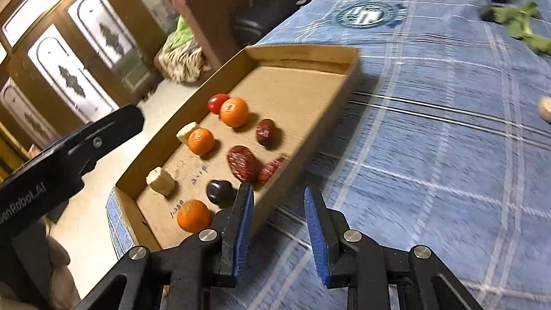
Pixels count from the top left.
Estimate the orange at (234, 109)'s real width, not how big it looks in the image. Roughly is fine. Write numbers in words.
Thirty-five millimetres.
Which one is farther, camera-wise: the orange at (234, 109) or the cloth at (440, 153)?
The orange.
